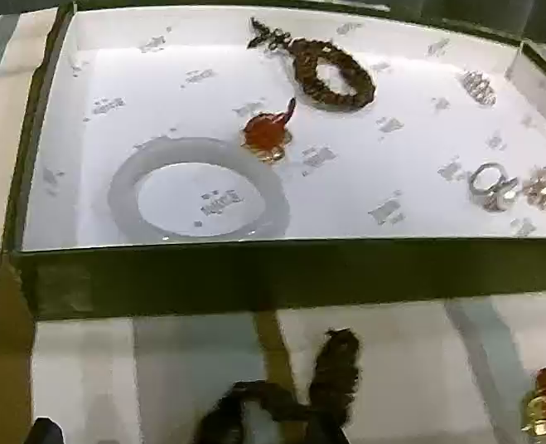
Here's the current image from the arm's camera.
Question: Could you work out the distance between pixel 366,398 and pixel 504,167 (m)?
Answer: 0.179

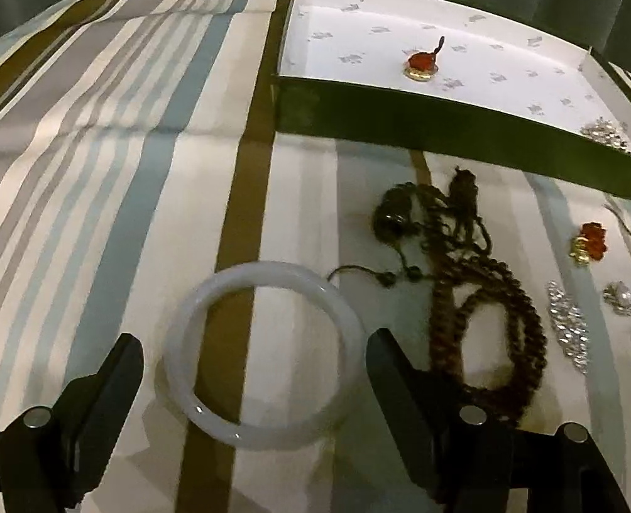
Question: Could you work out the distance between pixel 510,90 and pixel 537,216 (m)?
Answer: 0.137

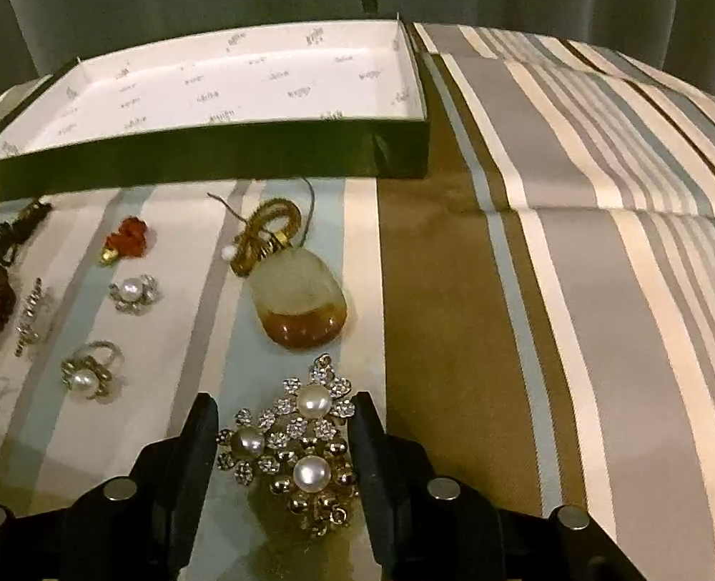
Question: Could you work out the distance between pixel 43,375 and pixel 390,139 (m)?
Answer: 0.191

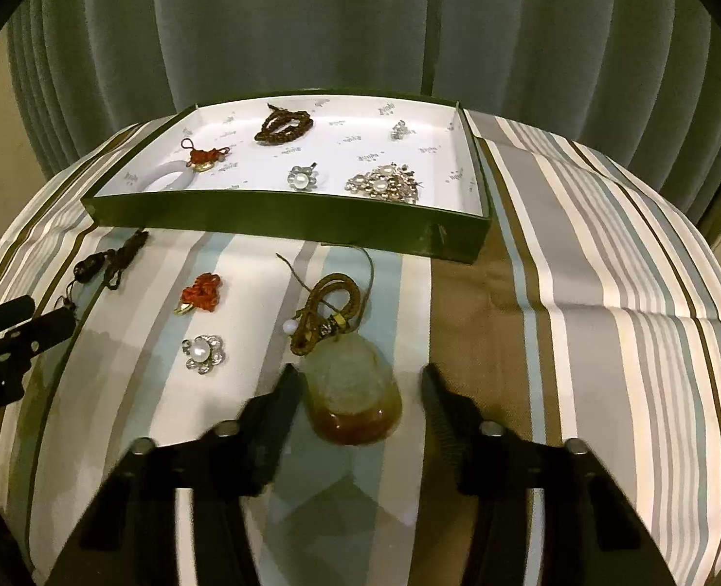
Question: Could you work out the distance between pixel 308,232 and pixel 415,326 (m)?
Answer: 0.081

